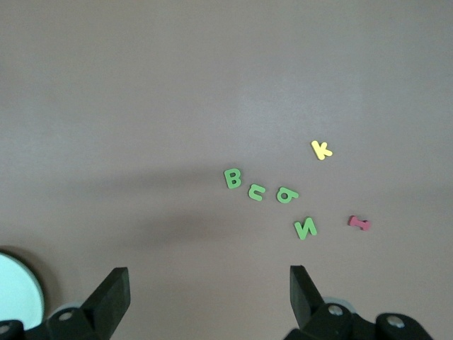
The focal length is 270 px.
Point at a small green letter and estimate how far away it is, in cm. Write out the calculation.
Position in the image: (233, 173)
Opposite edges: (230, 168), (236, 187)
Span in pixels = sqrt((236 - 230)**2 + (187 - 168)**2) = 20 px
True span ~ 3.1 cm
Distance from the camera = focal length * true span / span in pixels = 270 * 3.1 / 20 = 41.9 cm
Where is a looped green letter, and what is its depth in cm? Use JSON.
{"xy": [290, 194], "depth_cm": 44.6}
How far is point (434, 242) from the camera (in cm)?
45.2
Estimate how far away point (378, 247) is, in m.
0.456
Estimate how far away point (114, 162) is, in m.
0.457
